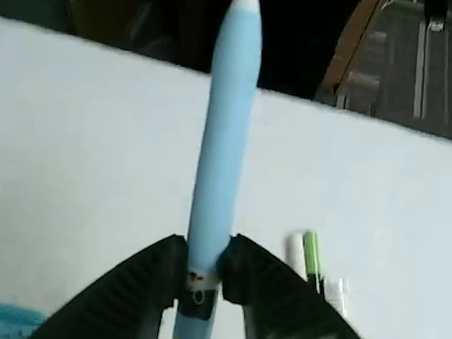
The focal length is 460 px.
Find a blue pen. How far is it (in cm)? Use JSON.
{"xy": [238, 46], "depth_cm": 12.5}
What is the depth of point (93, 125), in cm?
44.0
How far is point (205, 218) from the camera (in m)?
0.134
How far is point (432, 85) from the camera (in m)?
1.774
